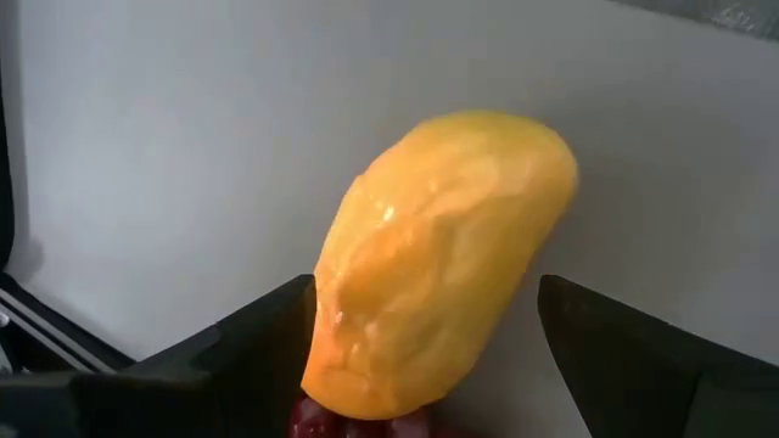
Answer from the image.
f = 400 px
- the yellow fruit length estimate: 9.8 centimetres
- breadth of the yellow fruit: 5.4 centimetres
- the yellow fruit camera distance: 9.9 centimetres
